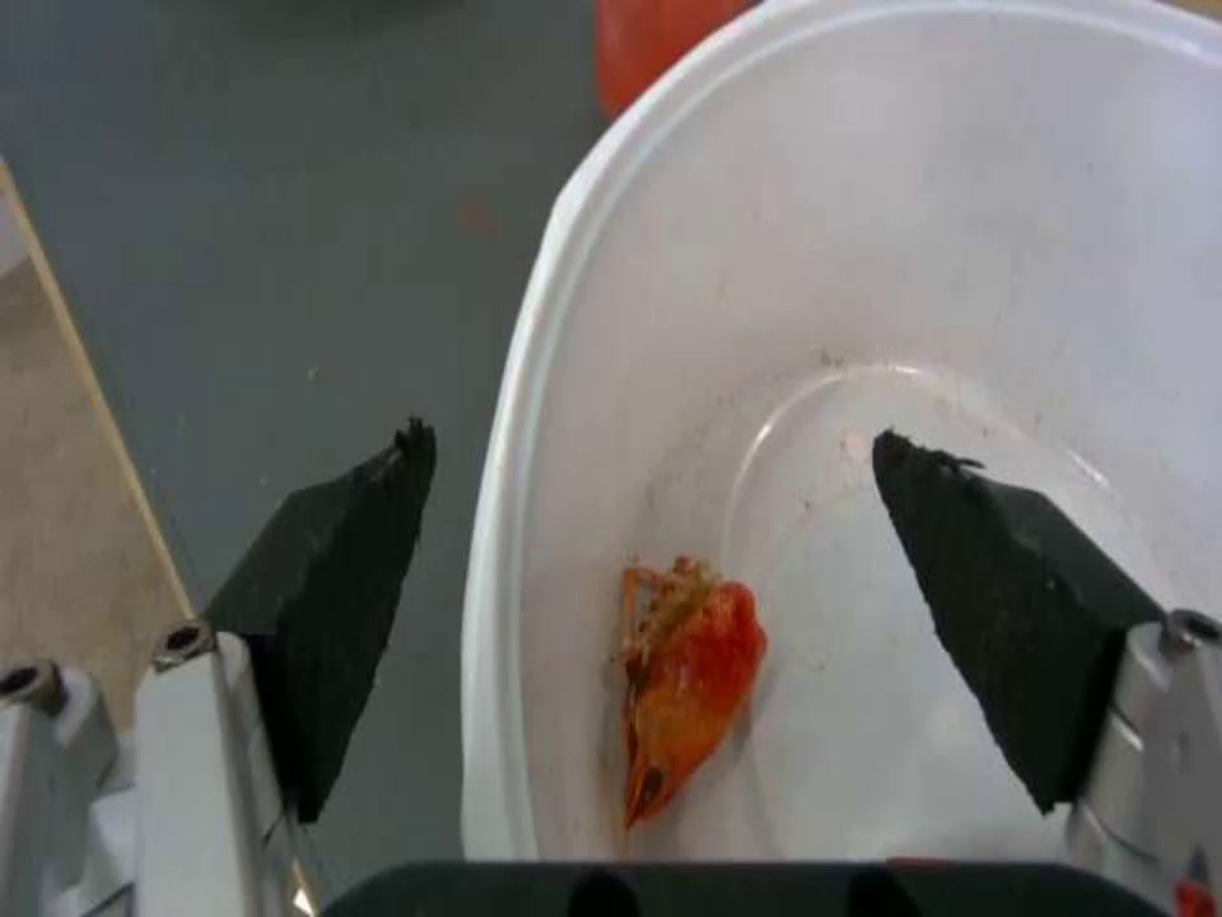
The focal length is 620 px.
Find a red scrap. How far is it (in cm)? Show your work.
Pixel: (688, 676)
Edges: (624, 693), (751, 689)
Span in the image = √((751 − 624)² + (693 − 689)²) = 127 px
Actual span ≈ 3.2 cm
Depth = focal length × actual span ÷ span in the image = 620 × 3.2 ÷ 127 = 15.6 cm
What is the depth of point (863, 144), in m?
0.16
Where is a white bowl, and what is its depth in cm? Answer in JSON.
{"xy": [892, 256], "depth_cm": 18.2}
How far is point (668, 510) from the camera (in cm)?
18.7
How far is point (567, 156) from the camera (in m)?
0.25
